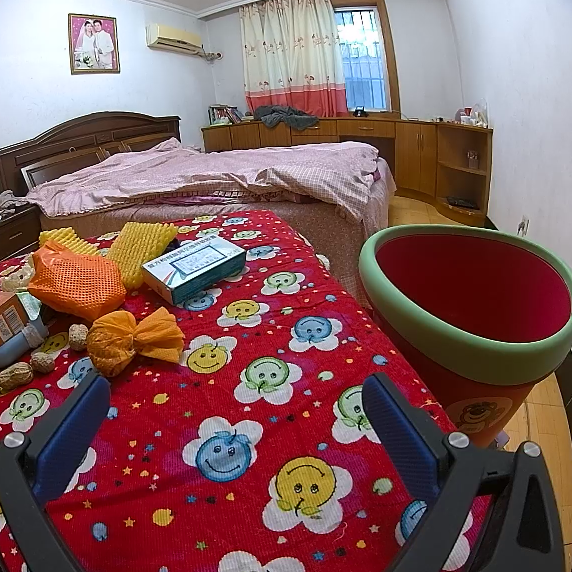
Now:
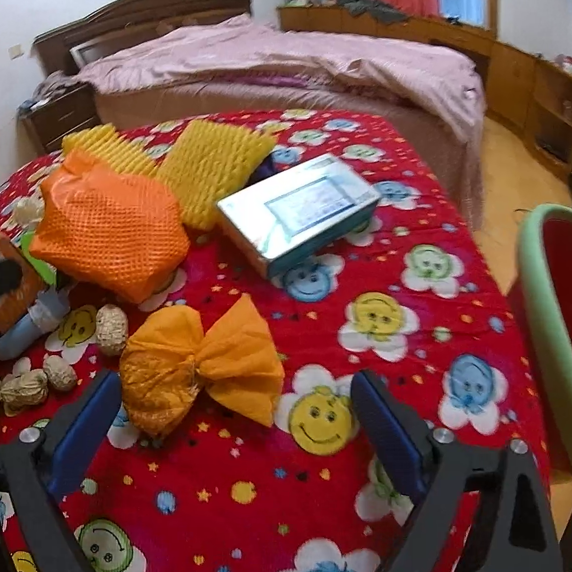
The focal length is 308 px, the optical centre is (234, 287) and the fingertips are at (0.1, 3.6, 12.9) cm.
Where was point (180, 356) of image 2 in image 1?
[124, 332]
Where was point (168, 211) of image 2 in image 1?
[113, 272]
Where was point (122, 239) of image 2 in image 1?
[86, 285]
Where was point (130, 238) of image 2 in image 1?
[90, 284]
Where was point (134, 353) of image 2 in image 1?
[98, 328]
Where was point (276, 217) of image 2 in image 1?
[176, 268]
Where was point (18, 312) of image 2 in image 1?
[12, 334]
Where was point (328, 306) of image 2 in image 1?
[210, 310]
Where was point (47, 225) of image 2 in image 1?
[39, 275]
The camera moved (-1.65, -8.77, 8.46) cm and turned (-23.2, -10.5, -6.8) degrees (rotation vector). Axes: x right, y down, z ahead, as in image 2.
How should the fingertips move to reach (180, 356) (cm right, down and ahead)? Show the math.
In image 1: (124, 332)
Lens distortion: small
With the camera's turn undone = (124, 332) rotated by (23.2, 10.5, 6.8) degrees = (186, 196)
Disparity in y = 196 - 356 = -160 px
Pixels from centre = 196 - 287 = -91 px
Depth = (focal length · move down - pixels from centre · move ahead) / disparity = (308 · (-8.77) - (-91) · 8.46) / (-160) = (-2701.16 - (-769.86)) / (-160) = -1931.3 / (-160) = 12.1 cm
Right of the camera = (x - centre x) · depth / focal length = (180 - 234) · 12.1 / 308 = -2.1 cm
Down from the camera = (y - centre y) · depth / focal length = (356 - 287) · 12.1 / 308 = 2.7 cm
Offset = (right, down, depth) - fingertips = (-2.1, 2.7, 12.1) - (0.1, 3.6, 12.9) = (-2.2, -0.9, -0.8) cm
Would closing now pinch that exact spot? maybe
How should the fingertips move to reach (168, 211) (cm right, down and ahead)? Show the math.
In image 1: (113, 272)
Lens distortion: small
With the camera's turn undone = (113, 272) rotated by (23.2, 10.5, 6.8) degrees = (175, 129)
Disparity in y = 129 - 211 = -82 px
Pixels from centre = 129 - 287 = -158 px
Depth = (focal length · move down - pixels from centre · move ahead) / disparity = (308 · (-8.77) - (-158) · 8.46) / (-82) = (-2701.16 - (-1336.68)) / (-82) = -1364.48 / (-82) = 16.6 cm
Right of the camera ≈ -3.7 cm
Down from the camera ≈ -4.3 cm
Offset = (right, down, depth) - fingertips = (-3.7, -4.3, 16.6) - (0.1, 3.6, 12.9) = (-3.8, -7.9, 3.7) cm
Would closing now pinch that exact spot? no
